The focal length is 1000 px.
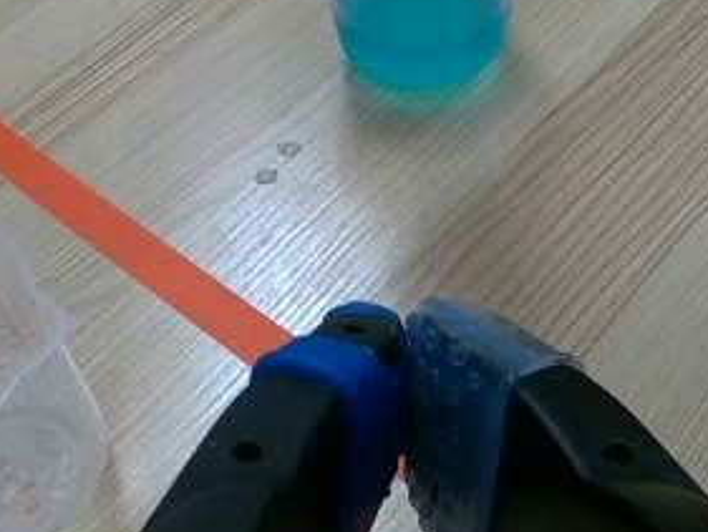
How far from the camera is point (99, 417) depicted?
0.340 metres

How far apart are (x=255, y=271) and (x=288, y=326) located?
3.0 cm

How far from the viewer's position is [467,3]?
1.329 ft

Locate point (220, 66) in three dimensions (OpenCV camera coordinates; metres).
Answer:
(-0.062, -0.092, 0.463)

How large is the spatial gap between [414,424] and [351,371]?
0.016 meters

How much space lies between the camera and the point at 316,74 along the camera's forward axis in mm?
455

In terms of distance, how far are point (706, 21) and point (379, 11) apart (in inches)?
6.31

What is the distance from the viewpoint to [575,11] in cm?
46.9

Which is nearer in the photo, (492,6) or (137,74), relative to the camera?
(492,6)

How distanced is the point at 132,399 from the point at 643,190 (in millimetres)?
217

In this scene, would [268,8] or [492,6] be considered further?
[268,8]

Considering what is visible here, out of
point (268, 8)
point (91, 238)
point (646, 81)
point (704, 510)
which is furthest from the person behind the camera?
point (268, 8)

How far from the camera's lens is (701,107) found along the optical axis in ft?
1.403

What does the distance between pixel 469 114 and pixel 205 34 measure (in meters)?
0.137

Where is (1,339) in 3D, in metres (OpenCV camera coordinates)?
(-0.121, 0.025, 0.335)

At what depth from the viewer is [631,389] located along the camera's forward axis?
350mm

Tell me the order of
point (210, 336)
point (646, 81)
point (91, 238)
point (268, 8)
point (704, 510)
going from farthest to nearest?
point (268, 8)
point (646, 81)
point (91, 238)
point (210, 336)
point (704, 510)

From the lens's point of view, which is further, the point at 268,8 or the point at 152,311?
the point at 268,8

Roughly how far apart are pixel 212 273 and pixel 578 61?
0.191 metres

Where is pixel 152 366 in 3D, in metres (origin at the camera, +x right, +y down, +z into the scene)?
(-0.075, 0.038, 0.367)

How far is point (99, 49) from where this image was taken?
47.6 cm

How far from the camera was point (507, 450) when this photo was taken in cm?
8.5

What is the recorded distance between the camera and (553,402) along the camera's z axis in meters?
0.081
